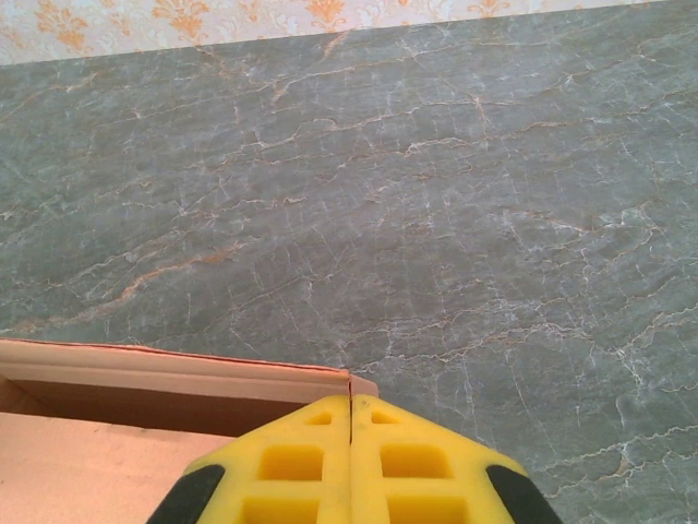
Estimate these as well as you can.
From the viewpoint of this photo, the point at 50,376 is 5.8 inches away.
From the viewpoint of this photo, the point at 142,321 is 10.7 inches away.
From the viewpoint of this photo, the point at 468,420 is 8.1 inches away.
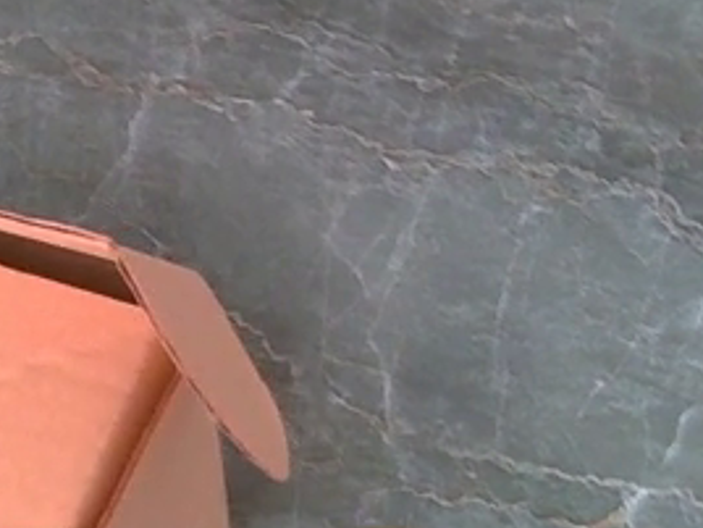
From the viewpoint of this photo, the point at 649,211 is 9.0 inches away.
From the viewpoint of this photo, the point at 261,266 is 9.3 inches away.
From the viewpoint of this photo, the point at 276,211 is 9.3 inches away.
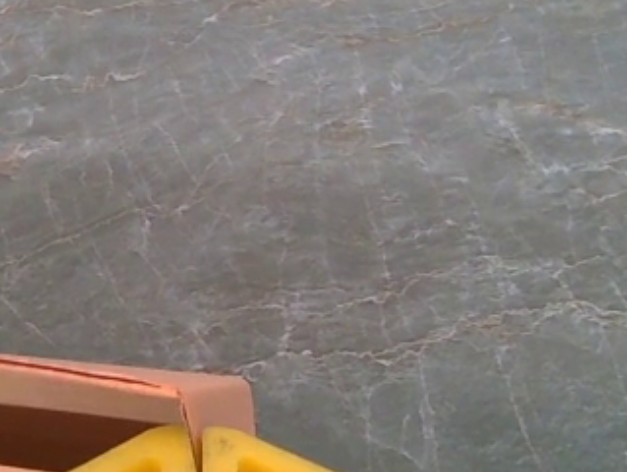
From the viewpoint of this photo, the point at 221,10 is 12.1 inches away.
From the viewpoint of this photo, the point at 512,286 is 9.4 inches away.
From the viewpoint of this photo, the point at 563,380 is 8.8 inches away.
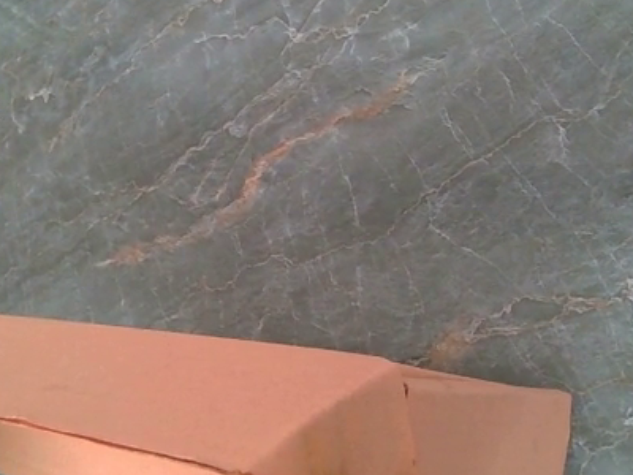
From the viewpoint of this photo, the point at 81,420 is 3.8 inches away.
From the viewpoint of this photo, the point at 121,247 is 12.1 inches away.
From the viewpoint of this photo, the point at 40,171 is 13.8 inches away.
